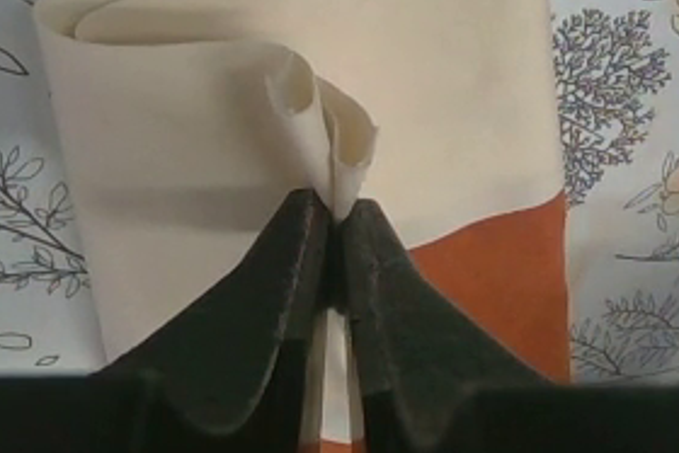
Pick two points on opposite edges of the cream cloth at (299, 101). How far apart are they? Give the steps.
Physical size ≈ 9.1 cm
Opposite edges: (67, 175), (548, 22)
Apparent size = sqrt((548 - 67)^2 + (175 - 22)^2) = 505 px
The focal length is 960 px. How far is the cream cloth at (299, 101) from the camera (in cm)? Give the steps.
Distance from the camera = focal length * physical size / apparent size = 960 * 9.1 / 505 = 17.3 cm
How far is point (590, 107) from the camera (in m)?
0.203
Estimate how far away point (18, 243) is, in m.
0.165
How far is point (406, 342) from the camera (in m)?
0.087
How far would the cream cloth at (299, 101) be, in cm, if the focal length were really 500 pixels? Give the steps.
Distance from the camera = focal length * physical size / apparent size = 500 * 9.1 / 505 = 9.0 cm
